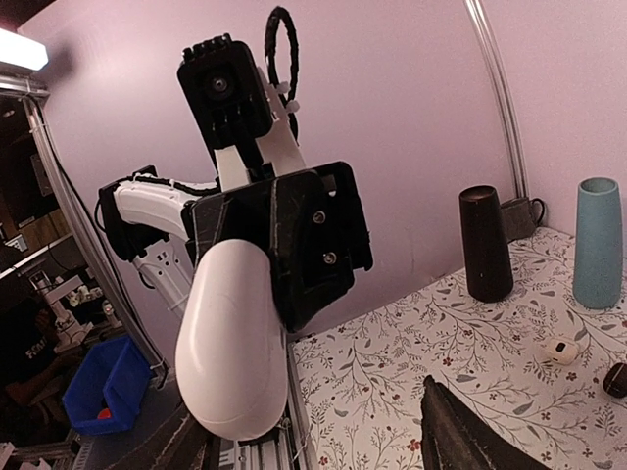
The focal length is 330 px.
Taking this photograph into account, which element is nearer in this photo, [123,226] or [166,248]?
[123,226]

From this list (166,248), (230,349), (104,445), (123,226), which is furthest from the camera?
(104,445)

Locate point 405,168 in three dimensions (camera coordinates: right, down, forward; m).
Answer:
(0.200, -0.143, 0.715)

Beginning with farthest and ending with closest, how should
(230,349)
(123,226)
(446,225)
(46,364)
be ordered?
1. (46,364)
2. (446,225)
3. (123,226)
4. (230,349)

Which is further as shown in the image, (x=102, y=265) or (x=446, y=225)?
(x=446, y=225)

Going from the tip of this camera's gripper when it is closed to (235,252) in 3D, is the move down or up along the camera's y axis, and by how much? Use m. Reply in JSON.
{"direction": "up", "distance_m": 0.047}

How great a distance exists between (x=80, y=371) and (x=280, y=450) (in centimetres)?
53.4

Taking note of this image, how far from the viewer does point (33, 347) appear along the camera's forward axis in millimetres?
1080

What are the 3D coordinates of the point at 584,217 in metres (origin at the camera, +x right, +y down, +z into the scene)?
(0.416, -0.024, 0.400)

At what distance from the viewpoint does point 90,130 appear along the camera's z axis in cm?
57.0

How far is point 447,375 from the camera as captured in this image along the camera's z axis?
1.532 ft

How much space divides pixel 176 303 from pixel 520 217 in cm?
77.4

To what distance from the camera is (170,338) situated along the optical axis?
2.358ft

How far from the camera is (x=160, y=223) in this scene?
364 mm

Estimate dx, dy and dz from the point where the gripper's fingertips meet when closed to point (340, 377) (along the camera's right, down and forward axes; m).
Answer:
(0.044, 0.203, 0.462)

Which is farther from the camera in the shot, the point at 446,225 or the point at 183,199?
the point at 446,225

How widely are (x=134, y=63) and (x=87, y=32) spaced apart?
148 millimetres

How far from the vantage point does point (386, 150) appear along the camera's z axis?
69.7 cm

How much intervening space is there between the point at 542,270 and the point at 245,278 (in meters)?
0.706

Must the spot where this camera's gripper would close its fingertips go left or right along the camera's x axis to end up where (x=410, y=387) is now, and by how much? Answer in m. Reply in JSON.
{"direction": "right", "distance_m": 0.151}

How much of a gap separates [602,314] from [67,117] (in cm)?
109.6

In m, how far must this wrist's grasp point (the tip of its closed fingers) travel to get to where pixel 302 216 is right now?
0.072

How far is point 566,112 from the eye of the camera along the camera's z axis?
0.532m

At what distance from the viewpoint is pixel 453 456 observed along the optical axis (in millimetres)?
69

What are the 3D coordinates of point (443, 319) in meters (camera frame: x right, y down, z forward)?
(0.245, 0.164, 0.593)

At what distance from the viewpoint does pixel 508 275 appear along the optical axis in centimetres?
56.3

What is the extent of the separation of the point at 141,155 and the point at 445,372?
0.691m
